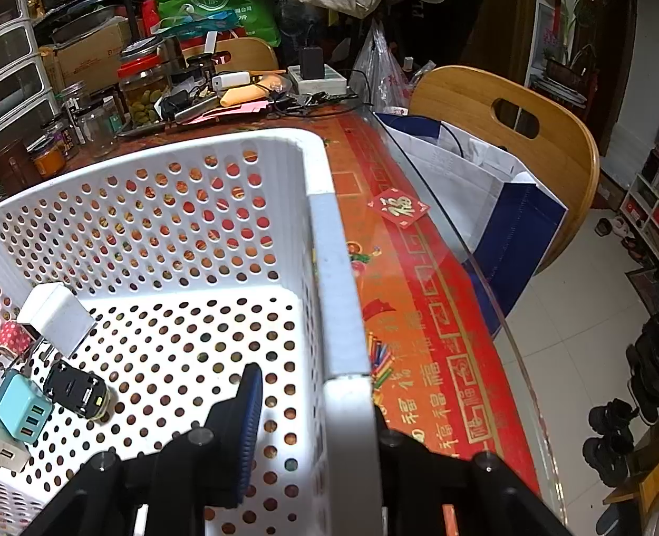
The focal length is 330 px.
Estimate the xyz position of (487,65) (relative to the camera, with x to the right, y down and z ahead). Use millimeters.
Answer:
(1022, -1275, 1560)

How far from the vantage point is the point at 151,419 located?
0.16 metres

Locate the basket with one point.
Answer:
(340, 298)

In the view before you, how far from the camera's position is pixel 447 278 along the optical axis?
0.27m

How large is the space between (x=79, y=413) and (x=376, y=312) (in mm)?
222

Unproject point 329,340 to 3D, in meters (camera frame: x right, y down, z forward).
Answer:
(0.000, 0.018, 0.077)

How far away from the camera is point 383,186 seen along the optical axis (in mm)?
359

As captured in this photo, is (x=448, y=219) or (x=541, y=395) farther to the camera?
(x=541, y=395)

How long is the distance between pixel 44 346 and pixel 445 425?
32.6cm

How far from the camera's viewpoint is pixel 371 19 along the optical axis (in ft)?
2.08

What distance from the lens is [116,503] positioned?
4.8 centimetres

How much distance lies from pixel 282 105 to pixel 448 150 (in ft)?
1.04

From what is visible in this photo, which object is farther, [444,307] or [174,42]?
[174,42]

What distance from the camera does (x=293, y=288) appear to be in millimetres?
231

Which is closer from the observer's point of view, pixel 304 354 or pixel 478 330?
pixel 304 354

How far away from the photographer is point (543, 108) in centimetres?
38.9

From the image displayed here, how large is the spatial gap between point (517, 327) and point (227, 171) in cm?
129.9

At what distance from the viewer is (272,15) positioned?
2.696 ft
